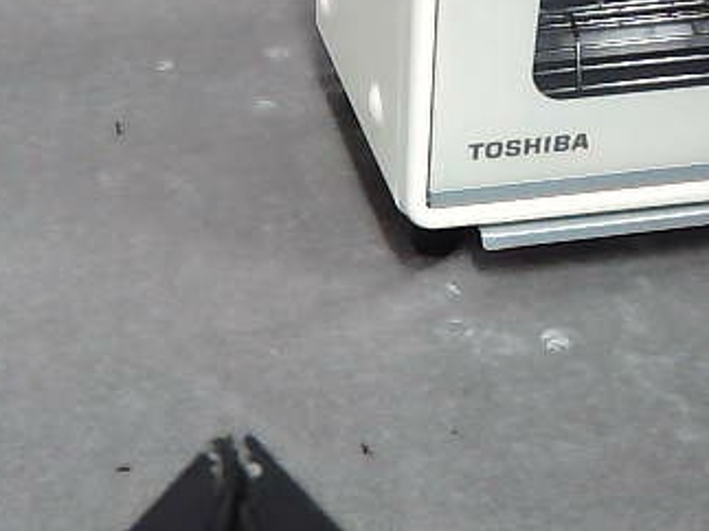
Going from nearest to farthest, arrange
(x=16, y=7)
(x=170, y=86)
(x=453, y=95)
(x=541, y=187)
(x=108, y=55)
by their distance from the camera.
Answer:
(x=453, y=95), (x=541, y=187), (x=170, y=86), (x=108, y=55), (x=16, y=7)

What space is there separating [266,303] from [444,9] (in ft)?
0.40

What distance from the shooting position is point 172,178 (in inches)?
17.78

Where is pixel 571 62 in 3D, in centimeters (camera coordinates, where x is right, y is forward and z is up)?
(7.0, 33.8, 6.7)

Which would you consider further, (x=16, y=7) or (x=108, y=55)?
(x=16, y=7)

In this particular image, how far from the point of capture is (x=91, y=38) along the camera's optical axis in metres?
0.60

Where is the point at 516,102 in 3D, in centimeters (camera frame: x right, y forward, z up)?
(5.4, 34.3, 5.5)

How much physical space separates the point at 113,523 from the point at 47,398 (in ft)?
0.21

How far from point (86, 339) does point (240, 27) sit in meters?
0.32

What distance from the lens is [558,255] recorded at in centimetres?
39.4

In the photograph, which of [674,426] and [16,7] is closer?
[674,426]

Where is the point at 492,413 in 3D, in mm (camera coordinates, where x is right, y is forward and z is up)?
(43, 320, -46)

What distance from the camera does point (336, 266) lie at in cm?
38.9

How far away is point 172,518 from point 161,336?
255 millimetres

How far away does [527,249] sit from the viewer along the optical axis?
0.40m

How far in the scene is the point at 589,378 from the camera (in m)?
0.33

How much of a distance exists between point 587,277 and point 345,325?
3.66 inches

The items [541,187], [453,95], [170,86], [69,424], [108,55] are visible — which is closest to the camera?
[69,424]

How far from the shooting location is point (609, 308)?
0.37 meters

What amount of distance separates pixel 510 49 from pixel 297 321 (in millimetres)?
118

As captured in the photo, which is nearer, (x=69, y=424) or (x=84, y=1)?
(x=69, y=424)

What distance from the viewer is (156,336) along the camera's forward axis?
35.2cm

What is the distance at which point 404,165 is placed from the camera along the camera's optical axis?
1.170ft
